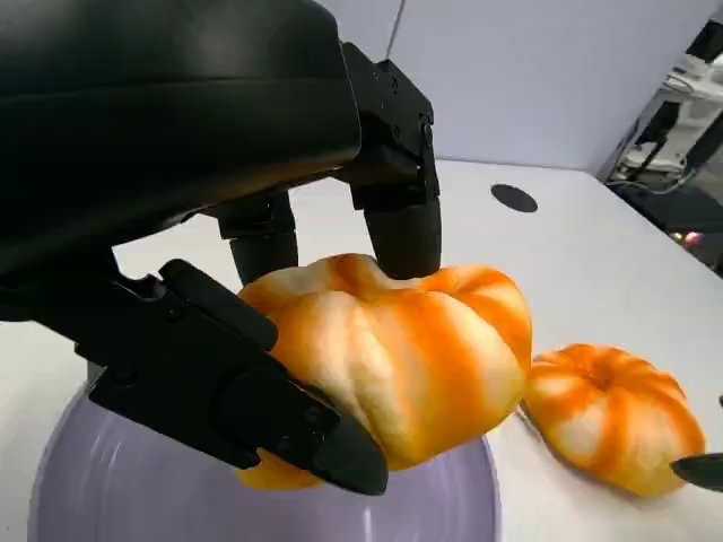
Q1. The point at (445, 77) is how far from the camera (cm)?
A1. 44.7 cm

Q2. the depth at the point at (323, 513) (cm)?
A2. 20.3 cm

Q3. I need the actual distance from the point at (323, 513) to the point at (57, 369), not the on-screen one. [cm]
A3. 15.5 cm

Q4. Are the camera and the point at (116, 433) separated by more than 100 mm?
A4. yes

